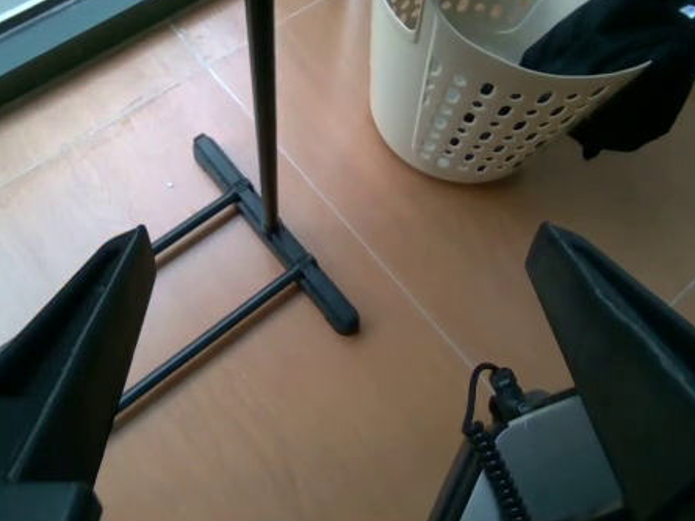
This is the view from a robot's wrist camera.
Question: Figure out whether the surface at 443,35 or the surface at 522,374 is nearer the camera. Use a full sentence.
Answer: In the comparison between the surface at 522,374 and the surface at 443,35, the closer to the camera is the surface at 443,35.

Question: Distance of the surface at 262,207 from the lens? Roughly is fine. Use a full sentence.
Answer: From the lens, the surface at 262,207 is about 76cm away.

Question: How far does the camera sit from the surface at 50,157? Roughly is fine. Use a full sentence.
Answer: The depth of the surface at 50,157 is 84cm.

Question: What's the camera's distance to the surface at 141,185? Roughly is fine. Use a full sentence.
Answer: The depth at the surface at 141,185 is 83cm.

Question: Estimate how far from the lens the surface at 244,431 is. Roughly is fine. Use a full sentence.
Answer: The camera's distance to the surface at 244,431 comes out to 71cm.

